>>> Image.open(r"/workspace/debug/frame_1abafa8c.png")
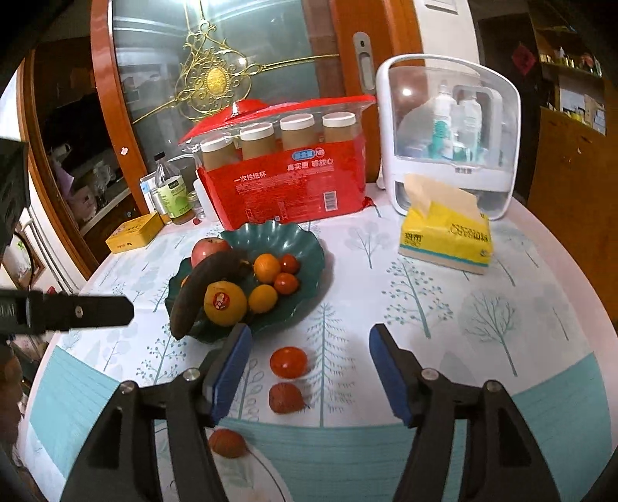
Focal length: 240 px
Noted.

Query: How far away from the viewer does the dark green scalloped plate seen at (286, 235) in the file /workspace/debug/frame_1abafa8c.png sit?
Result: I'd say 38.8 centimetres.
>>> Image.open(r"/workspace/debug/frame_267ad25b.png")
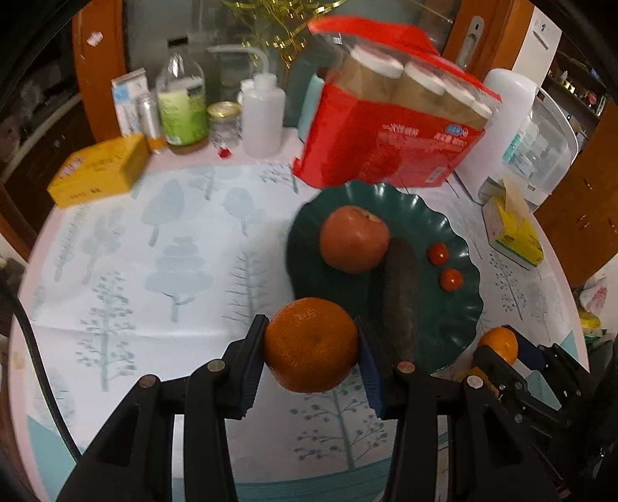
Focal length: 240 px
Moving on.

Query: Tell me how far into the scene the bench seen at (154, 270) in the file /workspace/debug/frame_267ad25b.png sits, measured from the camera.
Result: Close to 21.6 centimetres.
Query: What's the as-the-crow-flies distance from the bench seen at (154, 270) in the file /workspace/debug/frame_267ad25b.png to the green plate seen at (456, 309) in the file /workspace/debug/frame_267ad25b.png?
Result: Best guess: 34.4 centimetres.
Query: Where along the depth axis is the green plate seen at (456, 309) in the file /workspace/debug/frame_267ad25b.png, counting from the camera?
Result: 23.8 centimetres, roughly.
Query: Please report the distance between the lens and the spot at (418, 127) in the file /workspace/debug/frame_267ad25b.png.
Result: It's roughly 22.6 centimetres from the lens.
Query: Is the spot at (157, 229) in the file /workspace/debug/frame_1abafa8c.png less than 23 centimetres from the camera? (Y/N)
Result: N
